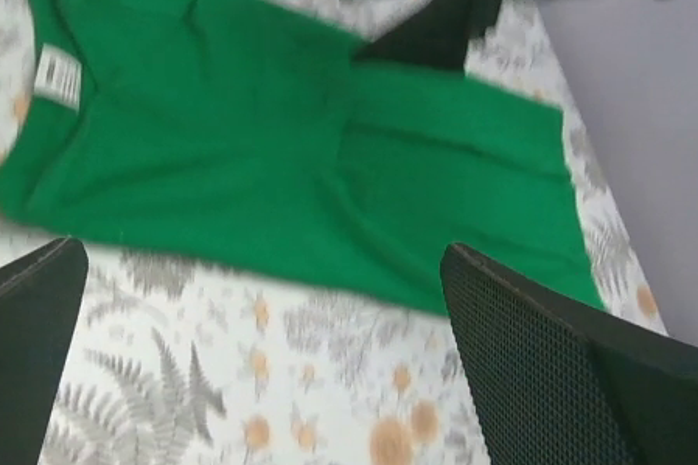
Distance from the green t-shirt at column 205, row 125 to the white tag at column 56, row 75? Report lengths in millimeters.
107 millimeters

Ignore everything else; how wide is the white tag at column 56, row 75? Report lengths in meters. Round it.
0.03 meters

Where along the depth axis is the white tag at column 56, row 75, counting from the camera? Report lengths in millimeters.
388 millimeters

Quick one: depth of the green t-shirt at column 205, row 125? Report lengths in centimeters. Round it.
44 centimeters

